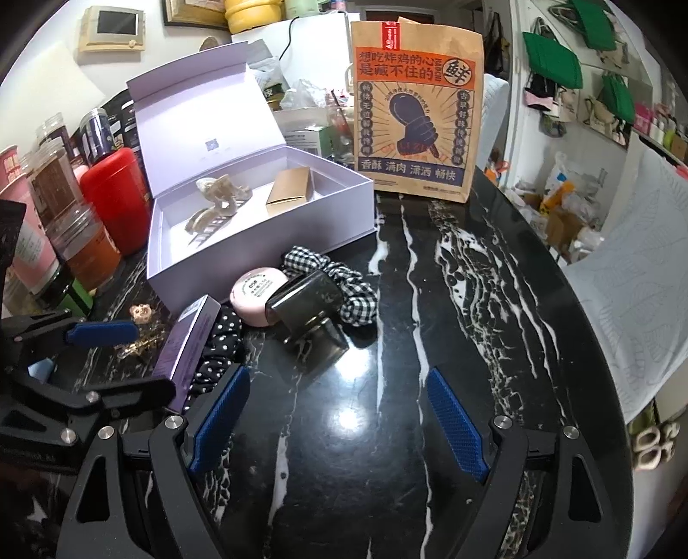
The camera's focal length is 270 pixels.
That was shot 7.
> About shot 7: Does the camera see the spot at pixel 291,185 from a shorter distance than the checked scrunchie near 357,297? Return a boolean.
false
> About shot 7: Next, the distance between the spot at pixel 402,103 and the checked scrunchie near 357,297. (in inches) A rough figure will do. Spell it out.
ten inches
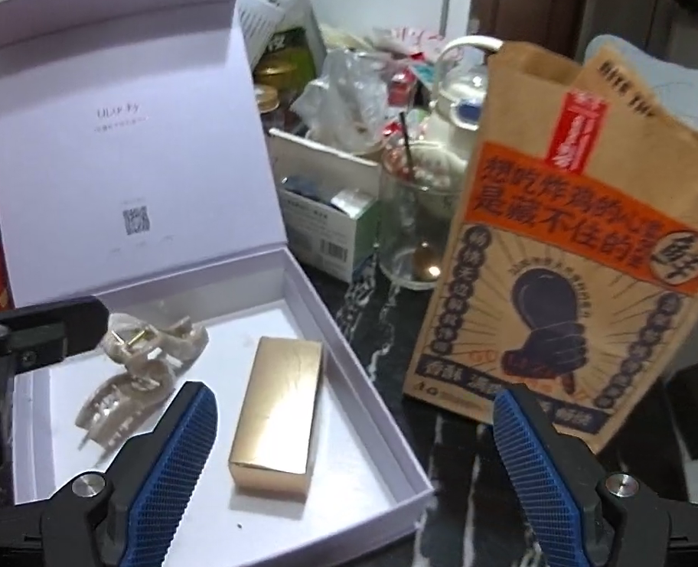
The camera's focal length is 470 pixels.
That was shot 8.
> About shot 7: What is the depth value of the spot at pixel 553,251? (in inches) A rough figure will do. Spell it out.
forty-two inches
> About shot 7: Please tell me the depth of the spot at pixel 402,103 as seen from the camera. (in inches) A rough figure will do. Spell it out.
ten inches
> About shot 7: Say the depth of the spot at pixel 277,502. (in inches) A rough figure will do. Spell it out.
four inches
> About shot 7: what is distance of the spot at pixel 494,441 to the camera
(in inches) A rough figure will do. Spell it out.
three inches
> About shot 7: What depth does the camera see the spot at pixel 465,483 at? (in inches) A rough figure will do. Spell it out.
four inches
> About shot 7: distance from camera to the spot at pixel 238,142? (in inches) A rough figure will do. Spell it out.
thirteen inches
